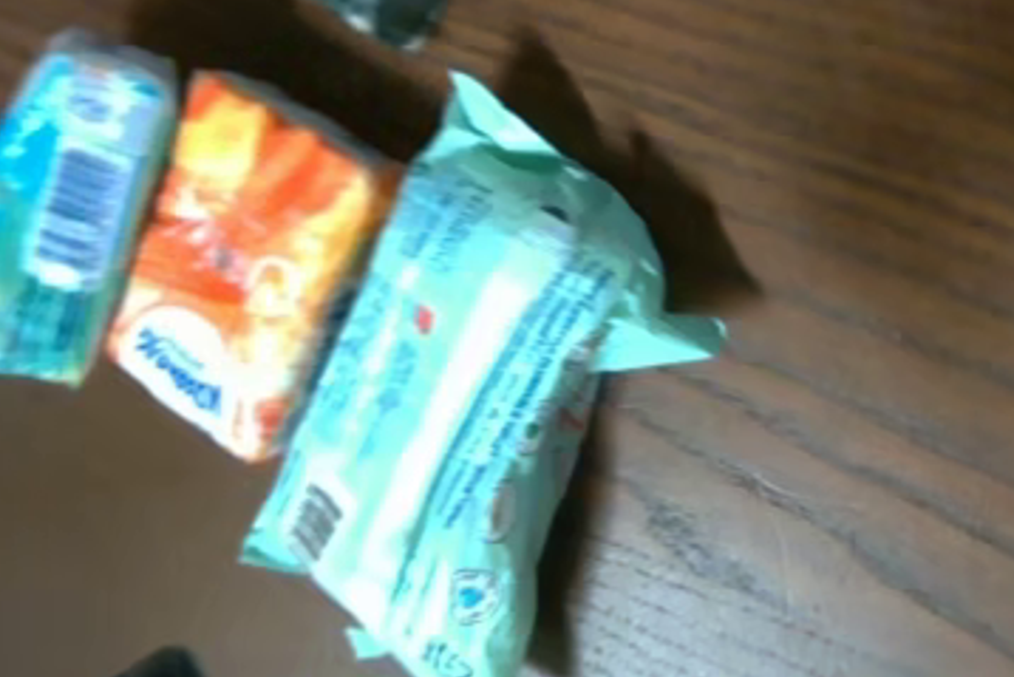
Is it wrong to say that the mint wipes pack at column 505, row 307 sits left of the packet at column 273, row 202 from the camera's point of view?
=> Yes
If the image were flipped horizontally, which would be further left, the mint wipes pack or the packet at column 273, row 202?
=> The mint wipes pack
